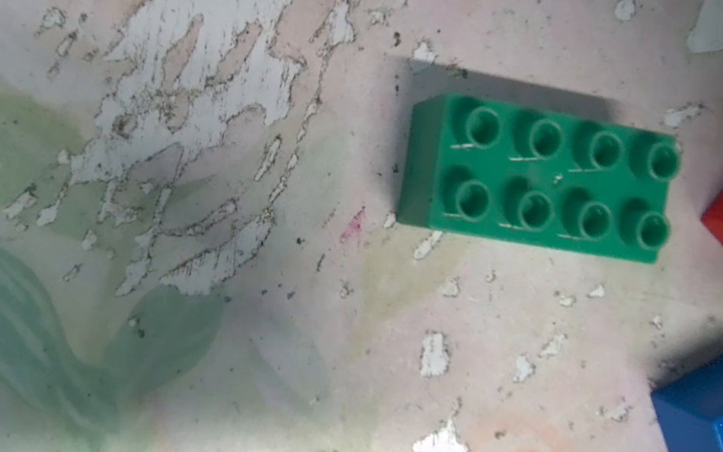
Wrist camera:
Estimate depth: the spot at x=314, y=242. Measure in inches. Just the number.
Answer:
5.5
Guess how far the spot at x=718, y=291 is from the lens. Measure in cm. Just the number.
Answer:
18.2
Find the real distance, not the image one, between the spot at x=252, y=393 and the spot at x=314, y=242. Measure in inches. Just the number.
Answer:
1.6
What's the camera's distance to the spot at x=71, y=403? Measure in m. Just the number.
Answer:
0.122
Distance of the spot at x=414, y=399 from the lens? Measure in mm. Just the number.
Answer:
153
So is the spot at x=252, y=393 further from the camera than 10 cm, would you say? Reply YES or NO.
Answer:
YES
